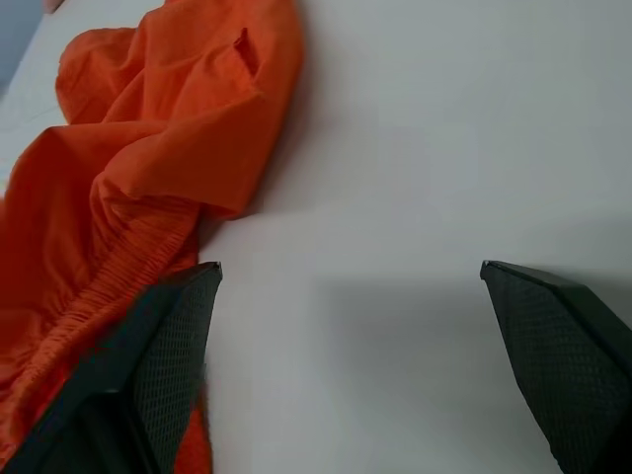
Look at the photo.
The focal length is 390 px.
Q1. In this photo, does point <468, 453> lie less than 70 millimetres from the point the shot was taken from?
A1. no

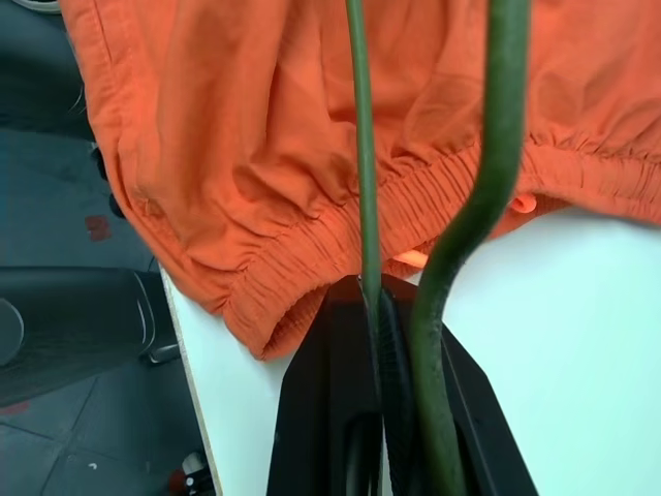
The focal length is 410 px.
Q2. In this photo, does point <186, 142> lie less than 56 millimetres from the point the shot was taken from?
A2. no

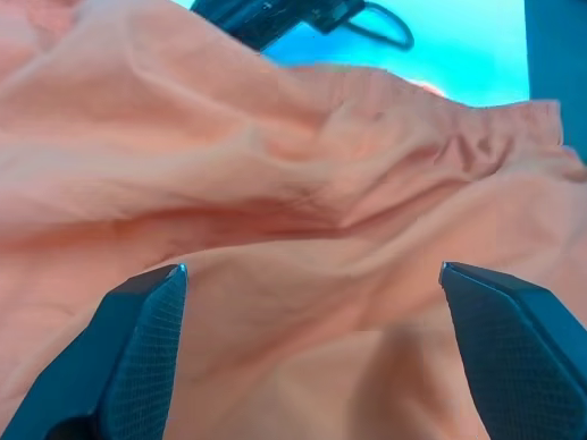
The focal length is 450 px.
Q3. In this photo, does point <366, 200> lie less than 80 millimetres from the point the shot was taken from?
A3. no

